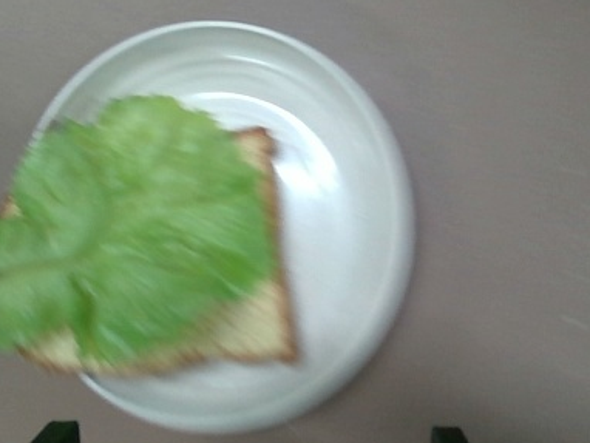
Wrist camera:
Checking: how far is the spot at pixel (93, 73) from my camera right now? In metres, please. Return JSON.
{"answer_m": 0.306}
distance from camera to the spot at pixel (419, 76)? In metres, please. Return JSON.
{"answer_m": 0.303}
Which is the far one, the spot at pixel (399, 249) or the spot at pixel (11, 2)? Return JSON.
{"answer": "spot at pixel (11, 2)"}
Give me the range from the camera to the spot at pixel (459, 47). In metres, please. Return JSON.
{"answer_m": 0.300}
